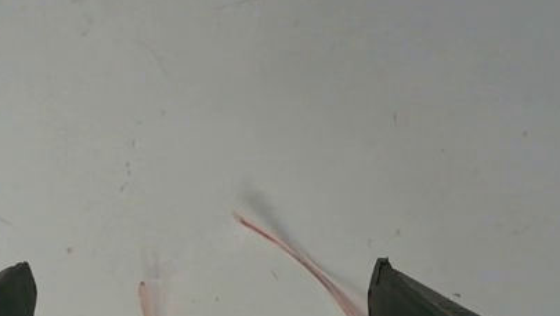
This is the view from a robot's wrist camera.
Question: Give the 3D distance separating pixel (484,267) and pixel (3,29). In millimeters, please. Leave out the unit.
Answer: 379

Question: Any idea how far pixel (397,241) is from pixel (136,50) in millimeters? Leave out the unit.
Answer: 219

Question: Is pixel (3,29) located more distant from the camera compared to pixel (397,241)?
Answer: Yes.

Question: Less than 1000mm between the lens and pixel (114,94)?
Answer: Yes.

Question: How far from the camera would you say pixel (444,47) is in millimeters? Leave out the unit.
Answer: 369

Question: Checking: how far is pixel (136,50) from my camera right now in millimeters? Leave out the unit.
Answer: 417

